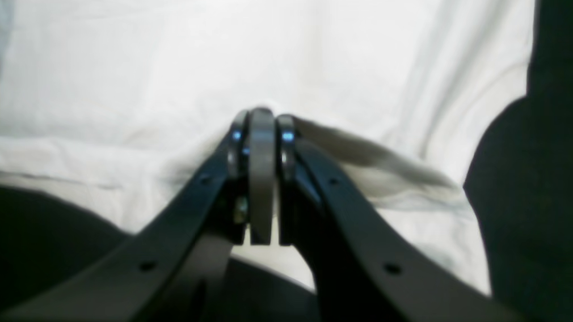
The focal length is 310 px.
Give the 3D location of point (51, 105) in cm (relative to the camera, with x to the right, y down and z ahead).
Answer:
(-28.6, -6.7, 35.9)

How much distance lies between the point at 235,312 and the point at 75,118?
0.282 meters

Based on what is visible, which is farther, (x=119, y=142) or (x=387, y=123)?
(x=119, y=142)

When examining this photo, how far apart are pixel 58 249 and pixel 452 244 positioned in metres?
0.384

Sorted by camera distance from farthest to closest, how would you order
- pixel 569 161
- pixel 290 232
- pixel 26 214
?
pixel 26 214
pixel 569 161
pixel 290 232

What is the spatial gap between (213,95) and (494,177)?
0.234m

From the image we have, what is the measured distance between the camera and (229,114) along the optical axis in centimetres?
28.2

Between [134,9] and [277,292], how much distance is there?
0.327 m

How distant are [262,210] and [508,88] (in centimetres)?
21.1

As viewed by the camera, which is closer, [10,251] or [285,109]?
[285,109]

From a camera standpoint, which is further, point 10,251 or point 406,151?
point 10,251

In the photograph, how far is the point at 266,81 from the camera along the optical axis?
27.4 centimetres

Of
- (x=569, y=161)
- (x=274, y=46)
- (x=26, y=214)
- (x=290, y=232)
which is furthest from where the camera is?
(x=26, y=214)

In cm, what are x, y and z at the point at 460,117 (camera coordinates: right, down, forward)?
(12.2, -3.1, 22.6)

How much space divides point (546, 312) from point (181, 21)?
1.232 ft

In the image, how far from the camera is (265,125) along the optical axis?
4.10 inches

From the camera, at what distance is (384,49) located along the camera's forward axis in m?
0.244

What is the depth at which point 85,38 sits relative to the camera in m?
0.352

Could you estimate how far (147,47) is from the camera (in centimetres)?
32.0

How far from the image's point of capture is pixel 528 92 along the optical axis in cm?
21.5

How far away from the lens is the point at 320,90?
0.257m

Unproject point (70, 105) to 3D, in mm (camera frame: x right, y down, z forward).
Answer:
(-254, -66, 349)

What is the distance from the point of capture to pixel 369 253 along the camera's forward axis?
0.063 meters
